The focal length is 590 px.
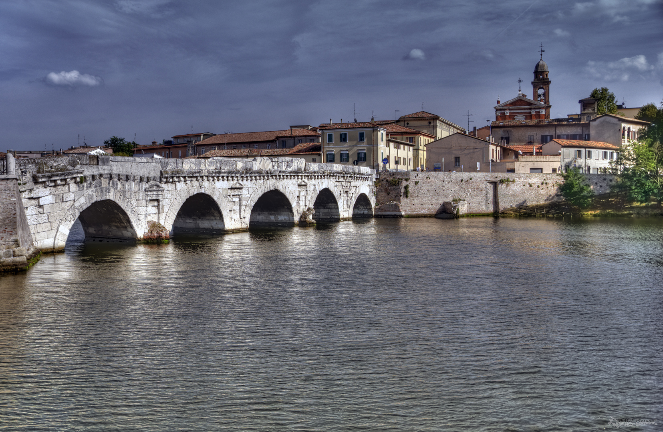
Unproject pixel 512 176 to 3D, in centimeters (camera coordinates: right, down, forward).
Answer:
(1912, -417, 6209)

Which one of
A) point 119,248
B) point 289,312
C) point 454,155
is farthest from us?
point 454,155

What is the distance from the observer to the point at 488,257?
30.2m

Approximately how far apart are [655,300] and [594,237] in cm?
2081

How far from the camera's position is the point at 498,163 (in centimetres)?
6888

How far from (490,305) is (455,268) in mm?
7519

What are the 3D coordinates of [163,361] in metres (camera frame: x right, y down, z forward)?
(-3.91, 3.39, 13.66)

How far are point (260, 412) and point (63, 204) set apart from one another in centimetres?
1905

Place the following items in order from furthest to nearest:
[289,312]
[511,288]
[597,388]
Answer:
[511,288]
[289,312]
[597,388]

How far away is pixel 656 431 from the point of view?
10469mm

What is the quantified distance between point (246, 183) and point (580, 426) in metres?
30.6

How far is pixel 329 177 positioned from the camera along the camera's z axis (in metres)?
49.5

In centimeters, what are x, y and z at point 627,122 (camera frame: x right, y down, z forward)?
(3778, -1199, 7506)

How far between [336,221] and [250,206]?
14.7 metres

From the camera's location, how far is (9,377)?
12.6 m

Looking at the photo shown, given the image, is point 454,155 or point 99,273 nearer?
point 99,273

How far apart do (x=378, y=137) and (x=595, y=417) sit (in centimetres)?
5826

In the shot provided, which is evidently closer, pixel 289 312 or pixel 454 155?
pixel 289 312

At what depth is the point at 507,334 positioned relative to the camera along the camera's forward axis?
1609 centimetres

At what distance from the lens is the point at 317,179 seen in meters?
47.7

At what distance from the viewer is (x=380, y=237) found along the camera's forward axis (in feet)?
130

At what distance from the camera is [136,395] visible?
38.8 ft

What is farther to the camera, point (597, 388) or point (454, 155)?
point (454, 155)
